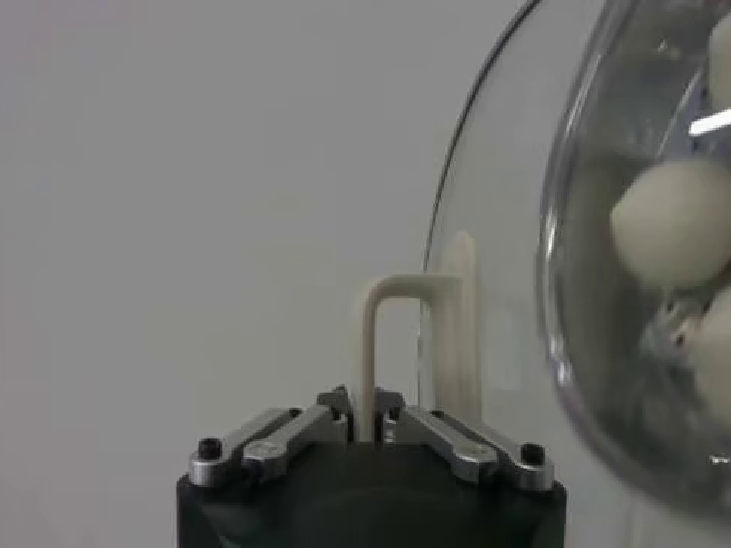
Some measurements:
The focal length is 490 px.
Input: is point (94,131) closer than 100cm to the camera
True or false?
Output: true
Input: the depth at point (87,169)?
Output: 53.2cm
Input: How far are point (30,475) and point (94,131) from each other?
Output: 37.9cm
